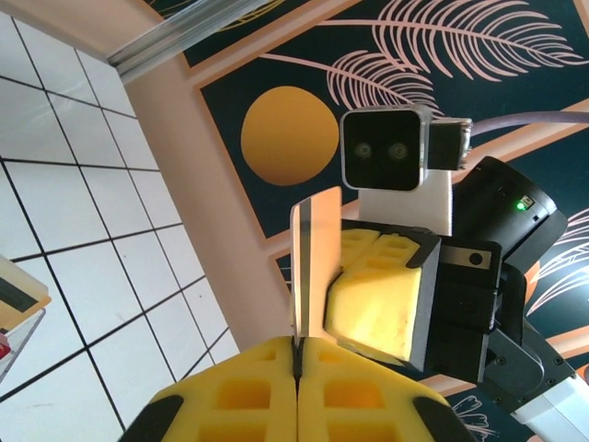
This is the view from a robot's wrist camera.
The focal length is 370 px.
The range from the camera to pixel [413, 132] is 0.180 meters.
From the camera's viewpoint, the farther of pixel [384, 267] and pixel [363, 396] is pixel [384, 267].
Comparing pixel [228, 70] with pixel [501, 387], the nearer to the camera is pixel [501, 387].
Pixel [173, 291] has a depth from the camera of 0.529 meters.
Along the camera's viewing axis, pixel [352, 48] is 0.632 meters out.
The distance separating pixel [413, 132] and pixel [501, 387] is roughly 0.190 meters.
